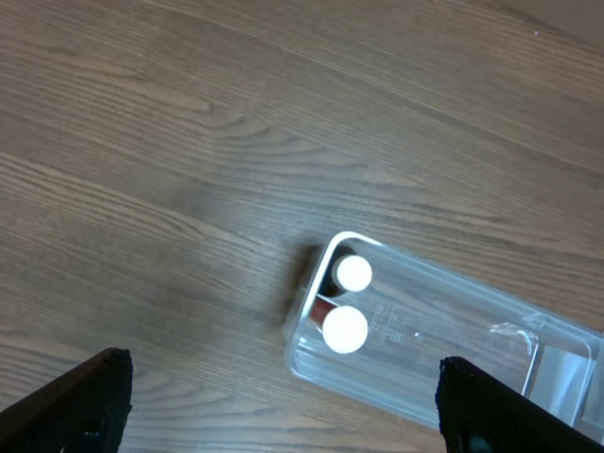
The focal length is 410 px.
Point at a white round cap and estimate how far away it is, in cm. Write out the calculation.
Pixel: (345, 327)
Edge pixels: (322, 329), (368, 329)
Apparent size = 368 - 322 = 46 px
Real size ≈ 3.4 cm
Depth = focal length · real size / apparent size = 410 · 3.4 / 46 = 30.3 cm
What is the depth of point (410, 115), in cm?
47.3
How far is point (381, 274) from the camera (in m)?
0.46
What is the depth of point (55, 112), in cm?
41.1
